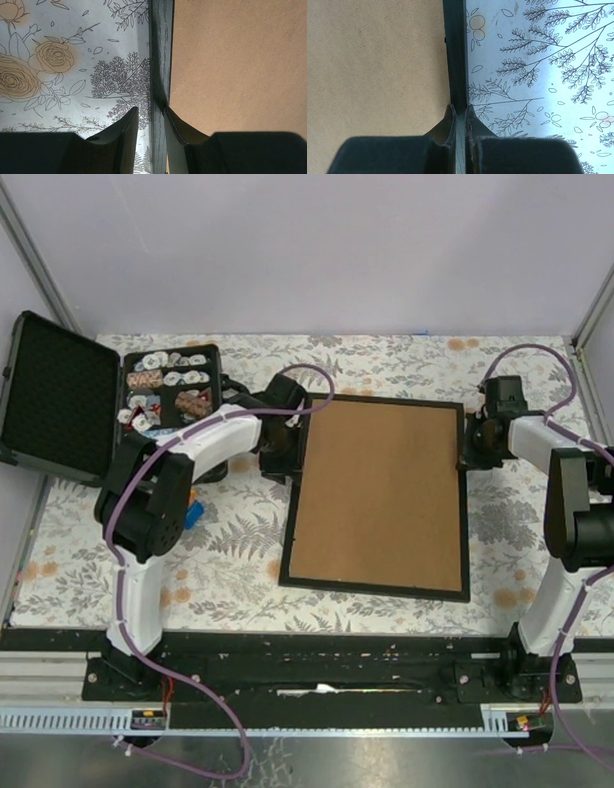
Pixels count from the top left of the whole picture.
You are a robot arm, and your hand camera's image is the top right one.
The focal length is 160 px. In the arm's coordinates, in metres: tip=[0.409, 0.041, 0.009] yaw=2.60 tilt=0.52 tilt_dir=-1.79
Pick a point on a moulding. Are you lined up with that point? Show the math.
Moulding: pixel (454, 43)
Where the gripper would land: (462, 103)
Offset right in the image ~ -0.005 m
Offset up in the image ~ 0.059 m
Image right, in the arm's axes = (cos(yaw), sin(yaw)) = (cos(2.60), sin(2.60)) = (-0.857, 0.516)
Image up, in the arm's axes = (-sin(yaw), cos(yaw)) = (-0.516, -0.857)
Move = offset right * image right + offset up * image up = -0.005 * (-0.857, 0.516) + 0.059 * (-0.516, -0.857) = (-0.026, -0.053) m
New position = tip + move = (0.409, 0.041) + (-0.026, -0.053) = (0.383, -0.012) m
Length of the move = sqrt((-0.026)**2 + (-0.053)**2) = 0.059 m
Lined up (within 0.02 m)? 0.059 >= 0.02, so no
